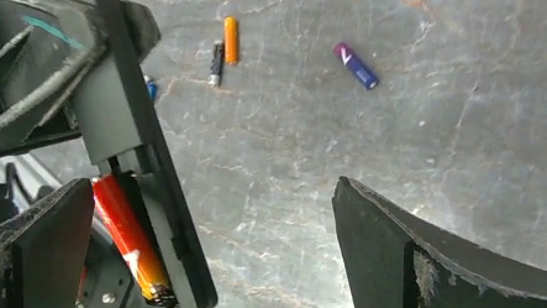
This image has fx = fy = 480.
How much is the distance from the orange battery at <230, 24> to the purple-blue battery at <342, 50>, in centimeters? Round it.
12 centimeters

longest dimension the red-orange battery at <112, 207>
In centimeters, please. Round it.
5 centimeters

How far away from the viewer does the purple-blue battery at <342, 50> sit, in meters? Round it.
0.36 meters

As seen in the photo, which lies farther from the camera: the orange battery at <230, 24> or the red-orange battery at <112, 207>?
The orange battery

